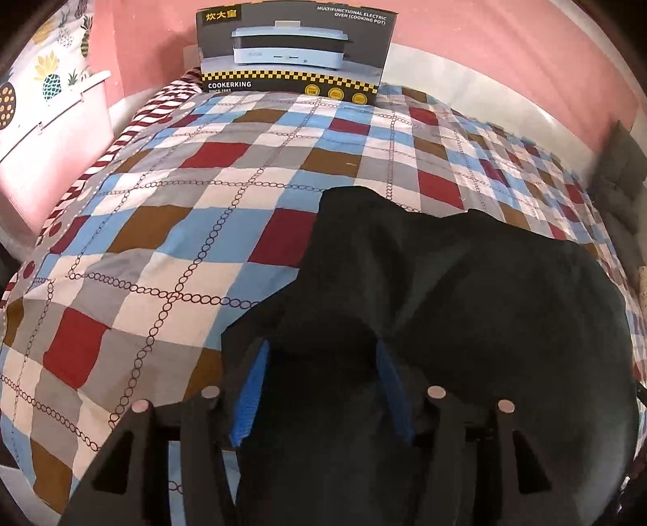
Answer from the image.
Who's farther from the camera here, the point at (253,246) or the point at (491,342)? Answer: The point at (253,246)
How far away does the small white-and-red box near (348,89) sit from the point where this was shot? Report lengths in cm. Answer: The camera can't see the small white-and-red box from here.
Is a checked cover visible? Answer: Yes
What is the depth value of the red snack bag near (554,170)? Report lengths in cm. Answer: I can't find the red snack bag in this picture.
